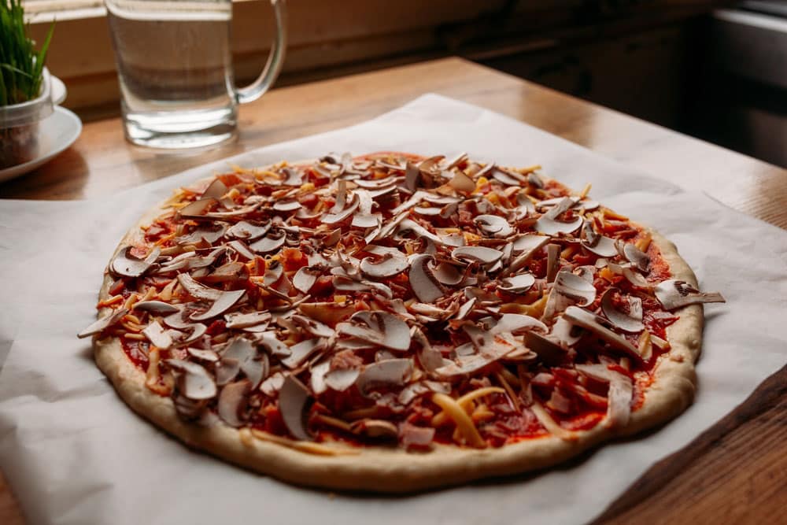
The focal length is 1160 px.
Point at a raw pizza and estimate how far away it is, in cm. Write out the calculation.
Position in the image: (396, 323)
Edges: (98, 313), (698, 327)
Span in pixels = √((698 − 98)² + (327 − 313)²) = 600 px
True span ≈ 31.4 cm
Depth = focal length × true span ÷ span in pixels = 1160 × 31.4 ÷ 600 = 60.7 cm
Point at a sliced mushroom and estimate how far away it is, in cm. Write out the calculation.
Position in the image: (682, 294)
Edges: (653, 290), (726, 301)
Span in pixels = √((726 − 653)² + (301 − 290)²) = 74 px
True span ≈ 4.0 cm
Depth = focal length × true span ÷ span in pixels = 1160 × 4.0 ÷ 74 = 62.7 cm
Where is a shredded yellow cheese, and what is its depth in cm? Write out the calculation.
Position in the image: (303, 445)
Edges: (252, 434), (360, 452)
Span in pixels = √((360 − 252)² + (452 − 434)²) = 109 px
True span ≈ 5.0 cm
Depth = focal length × true span ÷ span in pixels = 1160 × 5.0 ÷ 109 = 53.2 cm
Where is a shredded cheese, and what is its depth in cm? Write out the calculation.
Position in the image: (460, 419)
Edges: (438, 393), (483, 448)
Span in pixels = √((483 − 438)² + (448 − 393)²) = 71 px
True span ≈ 3.3 cm
Depth = focal length × true span ÷ span in pixels = 1160 × 3.3 ÷ 71 = 53.9 cm
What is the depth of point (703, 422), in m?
0.555
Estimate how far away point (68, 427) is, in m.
0.551
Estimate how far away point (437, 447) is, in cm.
53.5
